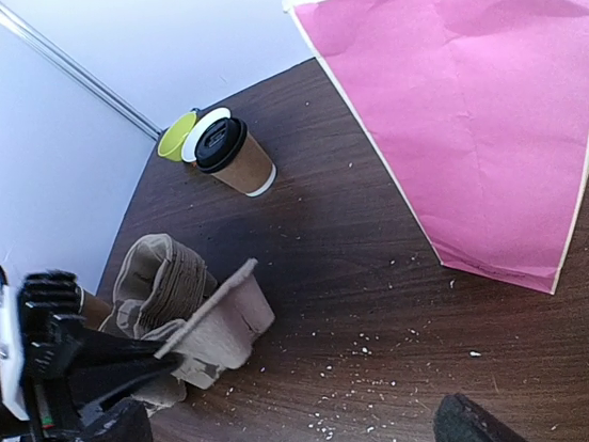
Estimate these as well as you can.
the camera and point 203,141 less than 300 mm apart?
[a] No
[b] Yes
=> a
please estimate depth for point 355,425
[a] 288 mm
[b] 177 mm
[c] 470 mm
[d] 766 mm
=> a
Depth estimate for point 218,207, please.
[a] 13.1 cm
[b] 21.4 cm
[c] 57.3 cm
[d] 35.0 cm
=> c
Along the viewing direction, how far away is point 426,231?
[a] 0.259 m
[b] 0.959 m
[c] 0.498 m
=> a
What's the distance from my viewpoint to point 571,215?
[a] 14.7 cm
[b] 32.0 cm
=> a
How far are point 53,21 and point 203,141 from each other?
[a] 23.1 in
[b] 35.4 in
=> a
